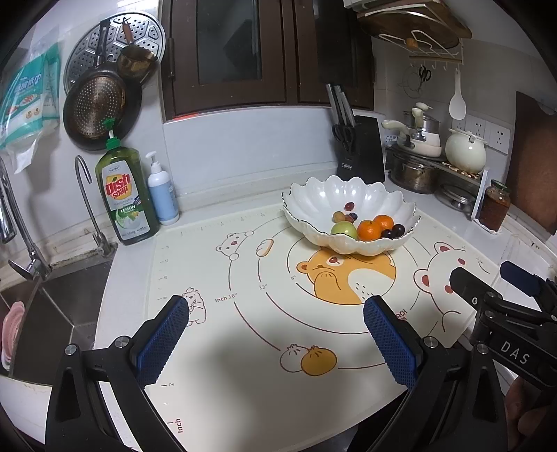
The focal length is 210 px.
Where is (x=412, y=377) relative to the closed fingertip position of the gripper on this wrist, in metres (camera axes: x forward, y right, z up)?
(-0.077, 0.050, -0.017)

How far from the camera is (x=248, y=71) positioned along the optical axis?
49.5cm

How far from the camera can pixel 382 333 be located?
8.5 centimetres

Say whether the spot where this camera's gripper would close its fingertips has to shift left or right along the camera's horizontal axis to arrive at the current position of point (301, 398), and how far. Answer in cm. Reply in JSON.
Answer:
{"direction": "right", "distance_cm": 2.7}

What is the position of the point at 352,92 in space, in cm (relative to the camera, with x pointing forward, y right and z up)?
(64.3, 29.1, 54.7)

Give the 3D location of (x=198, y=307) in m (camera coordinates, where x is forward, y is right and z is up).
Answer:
(0.290, -0.115, -0.105)

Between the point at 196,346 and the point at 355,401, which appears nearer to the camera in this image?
the point at 355,401

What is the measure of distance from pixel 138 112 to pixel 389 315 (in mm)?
594

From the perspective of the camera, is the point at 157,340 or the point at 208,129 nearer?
the point at 157,340

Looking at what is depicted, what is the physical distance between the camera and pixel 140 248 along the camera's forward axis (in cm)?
42.0

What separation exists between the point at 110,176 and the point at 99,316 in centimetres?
28.1

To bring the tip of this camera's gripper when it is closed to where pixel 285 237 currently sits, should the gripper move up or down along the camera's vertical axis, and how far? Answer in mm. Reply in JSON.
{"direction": "up", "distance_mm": 32}

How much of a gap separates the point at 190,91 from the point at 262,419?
700 millimetres

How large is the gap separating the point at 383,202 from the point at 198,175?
0.484 m

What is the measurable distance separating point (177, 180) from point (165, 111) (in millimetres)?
207

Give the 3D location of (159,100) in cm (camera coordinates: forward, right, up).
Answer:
(38.9, -28.6, 33.4)

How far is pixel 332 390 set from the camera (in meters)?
0.184

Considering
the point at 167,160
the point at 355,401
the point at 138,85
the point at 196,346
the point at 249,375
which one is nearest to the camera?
the point at 355,401

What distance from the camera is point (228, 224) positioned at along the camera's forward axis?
486 mm

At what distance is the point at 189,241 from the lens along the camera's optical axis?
435mm

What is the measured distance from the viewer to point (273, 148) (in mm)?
586

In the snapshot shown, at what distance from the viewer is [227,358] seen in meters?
0.223

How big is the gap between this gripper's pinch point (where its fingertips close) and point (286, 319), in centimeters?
16.1

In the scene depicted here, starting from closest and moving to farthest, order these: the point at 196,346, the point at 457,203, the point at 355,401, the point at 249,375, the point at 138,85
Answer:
the point at 355,401 → the point at 249,375 → the point at 196,346 → the point at 138,85 → the point at 457,203

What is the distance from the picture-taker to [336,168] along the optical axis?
2.263 ft

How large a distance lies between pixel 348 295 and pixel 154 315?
0.296 meters
